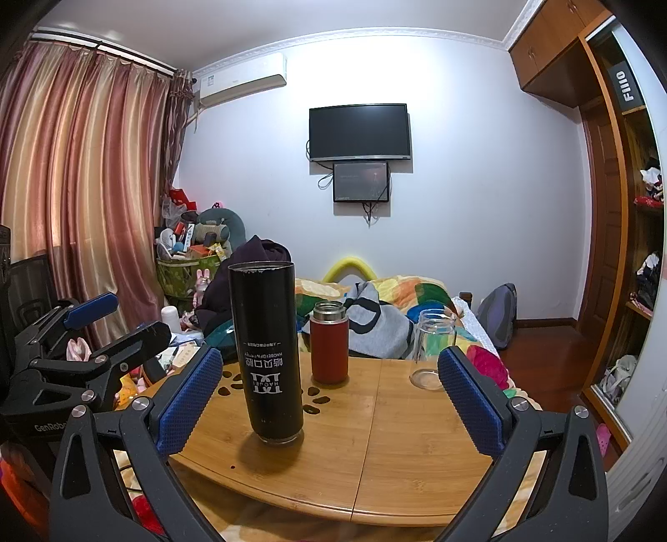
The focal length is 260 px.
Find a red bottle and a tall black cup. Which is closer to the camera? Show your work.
Red bottle: at (327, 319), depth ≈ 37.5 cm
Tall black cup: at (260, 287), depth ≈ 21.0 cm
Compare the depths: 21.0 < 37.5
Closer: tall black cup
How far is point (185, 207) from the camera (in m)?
1.965
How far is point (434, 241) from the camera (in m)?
1.758
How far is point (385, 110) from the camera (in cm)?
155.0
